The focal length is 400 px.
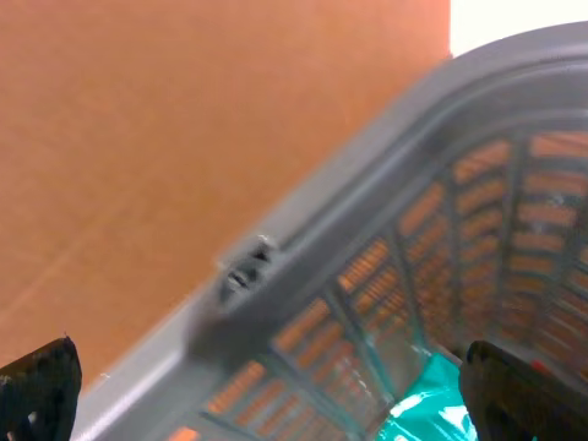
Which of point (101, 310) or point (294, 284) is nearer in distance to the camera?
point (294, 284)

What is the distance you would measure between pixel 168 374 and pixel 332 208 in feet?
0.281

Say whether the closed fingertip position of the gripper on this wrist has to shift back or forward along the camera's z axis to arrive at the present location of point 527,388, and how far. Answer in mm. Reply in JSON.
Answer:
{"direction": "back", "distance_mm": 21}

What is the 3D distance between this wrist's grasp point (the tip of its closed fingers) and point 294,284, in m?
0.064

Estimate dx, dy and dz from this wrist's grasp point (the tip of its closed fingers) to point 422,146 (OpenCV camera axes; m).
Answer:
(0.058, -0.063, 0.067)

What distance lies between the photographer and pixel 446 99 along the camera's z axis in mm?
158

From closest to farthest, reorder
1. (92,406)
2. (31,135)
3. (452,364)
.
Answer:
1. (92,406)
2. (31,135)
3. (452,364)

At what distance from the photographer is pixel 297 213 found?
14.8cm

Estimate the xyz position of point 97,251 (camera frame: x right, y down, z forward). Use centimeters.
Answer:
(-13.8, 2.2, 27.0)

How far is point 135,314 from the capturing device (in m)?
0.304

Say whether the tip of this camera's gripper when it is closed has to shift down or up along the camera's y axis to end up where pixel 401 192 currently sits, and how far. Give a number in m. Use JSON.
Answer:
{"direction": "up", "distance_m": 0.045}

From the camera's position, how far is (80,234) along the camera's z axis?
0.258 m

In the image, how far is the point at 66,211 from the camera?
248 millimetres

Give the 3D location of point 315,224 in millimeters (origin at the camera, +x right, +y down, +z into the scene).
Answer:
(8, 2, 149)

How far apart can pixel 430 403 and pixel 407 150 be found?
0.236 meters

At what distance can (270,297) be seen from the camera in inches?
5.98

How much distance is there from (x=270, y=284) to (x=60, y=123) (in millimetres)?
174

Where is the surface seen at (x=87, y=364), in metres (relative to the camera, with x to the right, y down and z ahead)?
(-0.154, 0.108, 0.286)

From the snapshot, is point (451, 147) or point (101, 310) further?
point (101, 310)

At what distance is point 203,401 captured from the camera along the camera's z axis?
159 mm

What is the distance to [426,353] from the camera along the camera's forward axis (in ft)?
1.008

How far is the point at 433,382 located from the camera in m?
0.314

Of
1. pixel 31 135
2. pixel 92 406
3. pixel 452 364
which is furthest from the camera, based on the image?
pixel 452 364

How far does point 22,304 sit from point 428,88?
0.871 feet

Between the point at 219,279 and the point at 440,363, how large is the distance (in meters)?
0.239

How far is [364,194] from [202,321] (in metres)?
0.078
